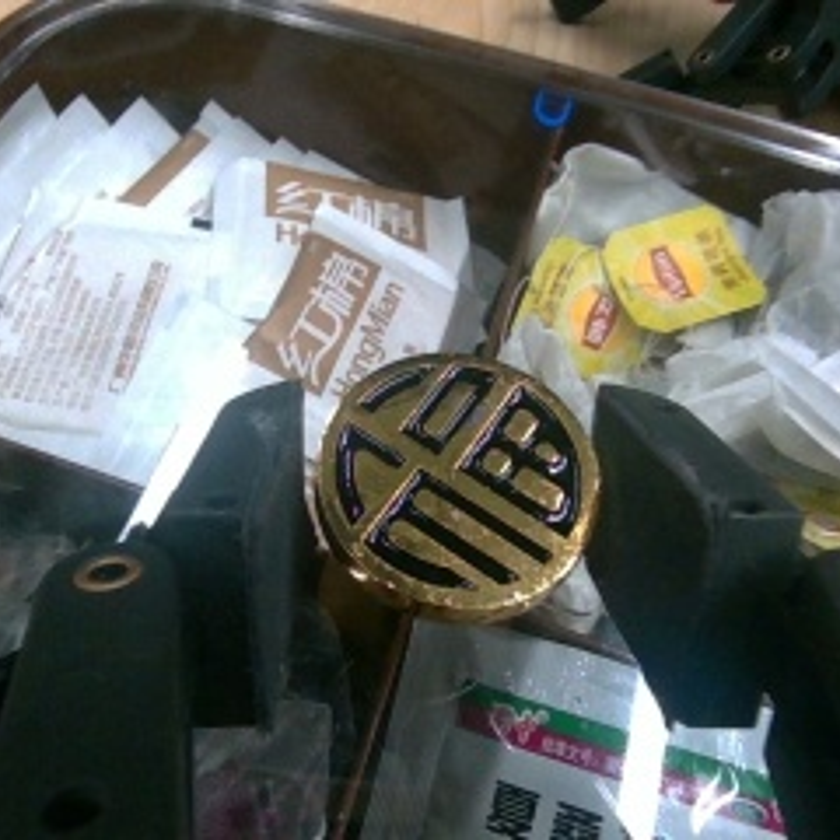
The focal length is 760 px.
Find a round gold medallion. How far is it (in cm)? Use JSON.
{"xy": [456, 474], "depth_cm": 9.0}
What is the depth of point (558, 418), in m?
0.09
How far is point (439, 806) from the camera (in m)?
0.11
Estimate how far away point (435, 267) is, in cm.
19.3
